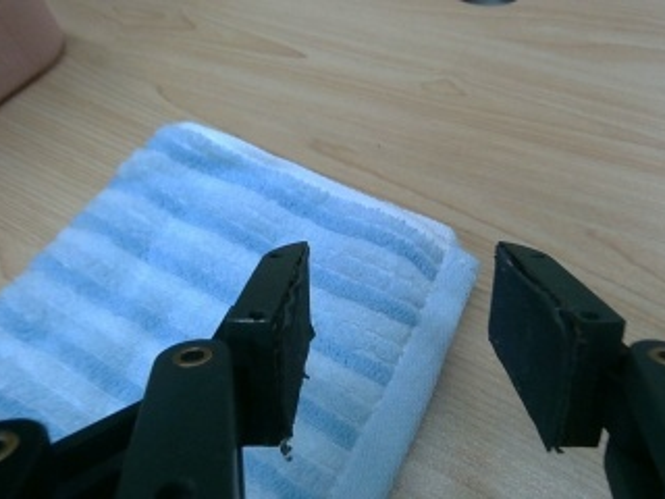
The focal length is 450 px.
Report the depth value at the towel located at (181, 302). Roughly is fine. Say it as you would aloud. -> Fourteen centimetres
